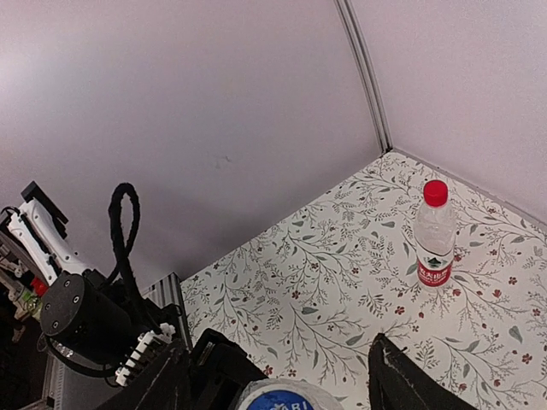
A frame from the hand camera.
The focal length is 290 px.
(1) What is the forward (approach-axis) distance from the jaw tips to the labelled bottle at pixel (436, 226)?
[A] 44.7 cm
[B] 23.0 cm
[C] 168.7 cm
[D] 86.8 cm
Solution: B
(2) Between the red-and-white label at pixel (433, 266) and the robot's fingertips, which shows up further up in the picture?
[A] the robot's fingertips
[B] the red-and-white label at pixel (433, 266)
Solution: B
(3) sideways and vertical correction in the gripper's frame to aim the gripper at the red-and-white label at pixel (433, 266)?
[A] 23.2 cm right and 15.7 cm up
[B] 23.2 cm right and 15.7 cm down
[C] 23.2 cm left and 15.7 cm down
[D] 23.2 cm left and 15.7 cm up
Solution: B
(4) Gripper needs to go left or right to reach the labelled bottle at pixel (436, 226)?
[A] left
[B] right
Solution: B
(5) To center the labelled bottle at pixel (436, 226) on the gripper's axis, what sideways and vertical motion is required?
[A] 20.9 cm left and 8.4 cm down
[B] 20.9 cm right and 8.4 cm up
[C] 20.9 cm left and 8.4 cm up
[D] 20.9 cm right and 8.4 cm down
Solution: D
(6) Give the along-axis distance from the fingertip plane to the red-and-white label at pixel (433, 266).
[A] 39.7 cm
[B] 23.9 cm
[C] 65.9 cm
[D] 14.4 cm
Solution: B
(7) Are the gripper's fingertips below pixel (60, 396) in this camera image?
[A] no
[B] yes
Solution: A
